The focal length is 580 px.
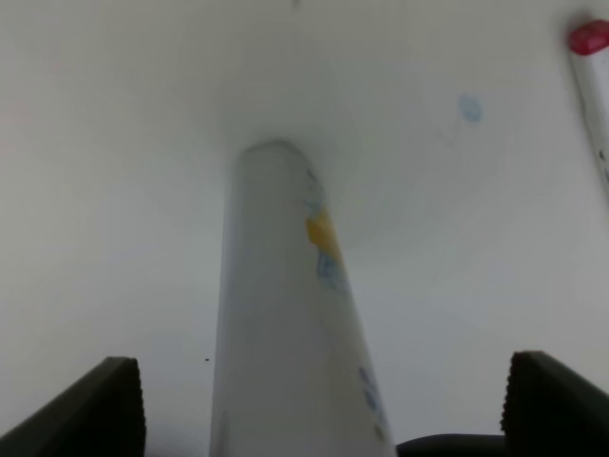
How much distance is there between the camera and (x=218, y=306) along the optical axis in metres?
0.24

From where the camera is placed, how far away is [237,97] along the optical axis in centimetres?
19.3

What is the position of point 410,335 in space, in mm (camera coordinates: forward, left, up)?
(259, -45, -46)

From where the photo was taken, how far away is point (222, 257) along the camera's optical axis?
22.6 centimetres

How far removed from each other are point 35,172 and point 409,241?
14.0 centimetres

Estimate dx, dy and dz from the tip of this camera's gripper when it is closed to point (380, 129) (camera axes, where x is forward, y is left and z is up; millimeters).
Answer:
(80, -22, 66)

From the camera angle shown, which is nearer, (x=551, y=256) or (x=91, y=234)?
(x=91, y=234)

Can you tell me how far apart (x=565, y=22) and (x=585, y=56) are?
1.4 centimetres

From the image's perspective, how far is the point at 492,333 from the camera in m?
0.26

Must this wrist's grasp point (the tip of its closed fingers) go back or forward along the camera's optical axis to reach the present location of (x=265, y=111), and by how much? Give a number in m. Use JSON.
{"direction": "forward", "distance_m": 0.073}

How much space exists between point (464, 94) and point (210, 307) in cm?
12.9

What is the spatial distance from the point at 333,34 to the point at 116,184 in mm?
91

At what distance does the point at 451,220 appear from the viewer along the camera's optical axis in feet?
0.75

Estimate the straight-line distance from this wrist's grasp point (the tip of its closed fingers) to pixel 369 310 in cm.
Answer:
12.8

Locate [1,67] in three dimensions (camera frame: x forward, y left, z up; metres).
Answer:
(0.181, 0.096, 0.051)

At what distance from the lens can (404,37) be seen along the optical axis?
187mm

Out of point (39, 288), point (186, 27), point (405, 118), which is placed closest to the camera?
point (186, 27)

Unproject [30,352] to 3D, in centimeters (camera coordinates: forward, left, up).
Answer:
(24.3, 11.6, -5.0)

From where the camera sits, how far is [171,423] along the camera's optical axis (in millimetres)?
275

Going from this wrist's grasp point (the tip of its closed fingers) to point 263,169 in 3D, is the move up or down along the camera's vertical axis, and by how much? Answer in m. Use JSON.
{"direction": "up", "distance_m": 0.051}

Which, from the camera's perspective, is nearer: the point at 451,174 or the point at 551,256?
the point at 451,174

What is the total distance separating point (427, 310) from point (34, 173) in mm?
164

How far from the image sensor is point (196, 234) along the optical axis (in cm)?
22.0

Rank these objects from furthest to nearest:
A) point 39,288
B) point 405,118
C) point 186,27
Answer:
point 39,288
point 405,118
point 186,27

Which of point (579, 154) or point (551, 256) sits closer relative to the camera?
point (579, 154)

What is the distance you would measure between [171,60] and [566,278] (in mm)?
183

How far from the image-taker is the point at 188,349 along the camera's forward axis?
25.1 cm
